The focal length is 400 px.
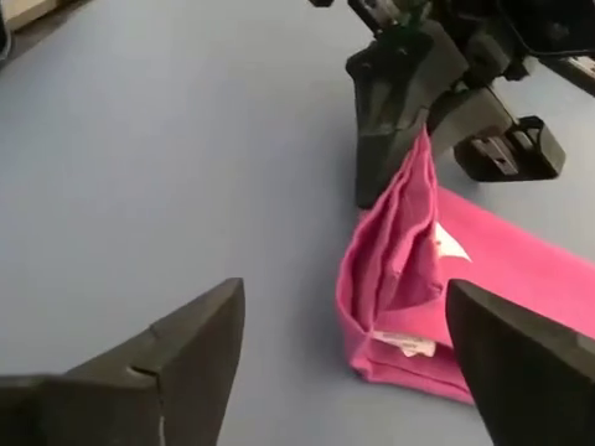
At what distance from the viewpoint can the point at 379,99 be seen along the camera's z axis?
193 mm

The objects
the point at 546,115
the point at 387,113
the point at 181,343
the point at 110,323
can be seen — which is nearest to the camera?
the point at 181,343

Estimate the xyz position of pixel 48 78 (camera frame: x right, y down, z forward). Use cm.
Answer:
(-10.3, -6.0, 16.7)

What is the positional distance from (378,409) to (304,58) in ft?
0.696

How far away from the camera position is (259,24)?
0.261 m

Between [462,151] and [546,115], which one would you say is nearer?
[462,151]

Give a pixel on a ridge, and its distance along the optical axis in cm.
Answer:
[410,198], 16.9 cm

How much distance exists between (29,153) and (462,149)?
0.753ft

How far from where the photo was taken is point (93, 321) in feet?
0.404

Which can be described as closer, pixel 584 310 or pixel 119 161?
pixel 119 161

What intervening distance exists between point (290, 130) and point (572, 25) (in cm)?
13.5

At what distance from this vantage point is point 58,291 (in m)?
0.124

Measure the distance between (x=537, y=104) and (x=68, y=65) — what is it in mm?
411

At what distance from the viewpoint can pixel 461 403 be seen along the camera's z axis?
16.4cm

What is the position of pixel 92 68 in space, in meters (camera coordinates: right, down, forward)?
(-0.091, -0.069, 0.180)

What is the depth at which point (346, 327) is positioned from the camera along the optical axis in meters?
0.151

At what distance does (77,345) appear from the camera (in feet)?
0.387

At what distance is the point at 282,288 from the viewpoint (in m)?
0.159
